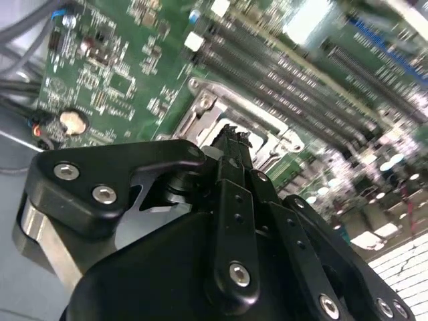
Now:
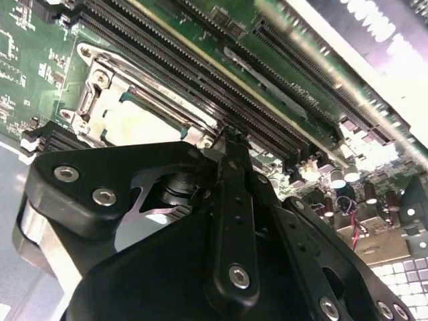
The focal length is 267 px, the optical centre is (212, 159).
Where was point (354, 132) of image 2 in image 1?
[395, 121]
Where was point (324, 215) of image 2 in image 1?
[376, 197]
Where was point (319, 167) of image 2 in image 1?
[376, 150]
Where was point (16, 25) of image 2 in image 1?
[141, 72]
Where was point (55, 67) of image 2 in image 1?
[163, 100]
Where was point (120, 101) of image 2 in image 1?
[217, 120]
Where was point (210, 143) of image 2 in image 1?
[285, 146]
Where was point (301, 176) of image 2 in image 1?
[362, 160]
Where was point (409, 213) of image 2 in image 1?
out of view
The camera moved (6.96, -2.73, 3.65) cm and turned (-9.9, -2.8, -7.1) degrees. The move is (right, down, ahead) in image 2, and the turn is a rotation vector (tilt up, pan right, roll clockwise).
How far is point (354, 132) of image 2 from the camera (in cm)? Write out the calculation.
Same point in image 1: (395, 121)
Lens distortion: small
Corrected for the turn = (395, 121) rotated by (9.9, 2.8, 7.1) degrees = (428, 96)
Parallax in x = 428 − 354 = 74 px
Pixels from centre = 428 − 212 = 216 px
Depth = (focal length × move right − pixels from centre × move ahead) / parallax = (267 × 6.96 − 216 × 3.65) / 74 = (1858.32 − 788.4) / 74 = 1069.92 / 74 = 14.5 cm
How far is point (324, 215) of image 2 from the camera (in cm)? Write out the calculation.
Same point in image 1: (376, 197)
Lens distortion: small
Corrected for the turn = (376, 197) rotated by (9.9, 2.8, 7.1) degrees = (388, 172)
Parallax in x = 388 − 324 = 64 px
Pixels from centre = 388 − 212 = 176 px
Depth = (focal length × move right − pixels from centre × move ahead) / parallax = (267 × 6.96 − 176 × 3.65) / 64 = (1858.32 − 642.4) / 64 = 1215.92 / 64 = 19.0 cm
